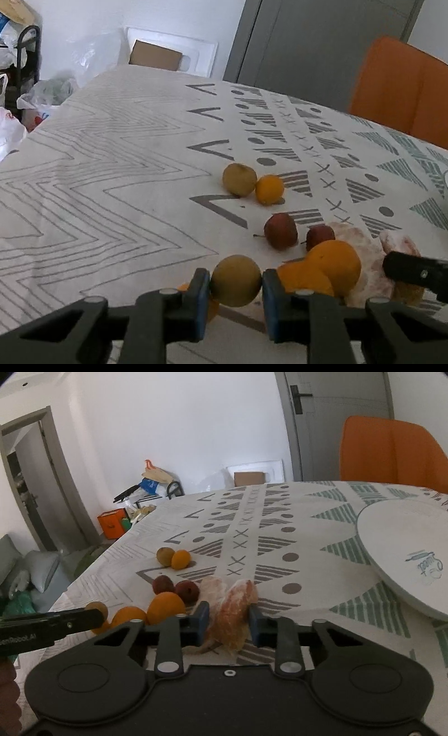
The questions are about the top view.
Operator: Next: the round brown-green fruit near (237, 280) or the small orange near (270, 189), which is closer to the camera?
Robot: round brown-green fruit
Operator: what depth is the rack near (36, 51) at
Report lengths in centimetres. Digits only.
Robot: 153.0
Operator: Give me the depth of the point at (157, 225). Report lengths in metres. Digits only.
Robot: 0.230
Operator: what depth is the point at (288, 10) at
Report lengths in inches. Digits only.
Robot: 59.6
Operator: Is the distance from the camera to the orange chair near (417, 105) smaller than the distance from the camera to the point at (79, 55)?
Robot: yes
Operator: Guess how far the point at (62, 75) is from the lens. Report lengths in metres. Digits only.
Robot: 1.546
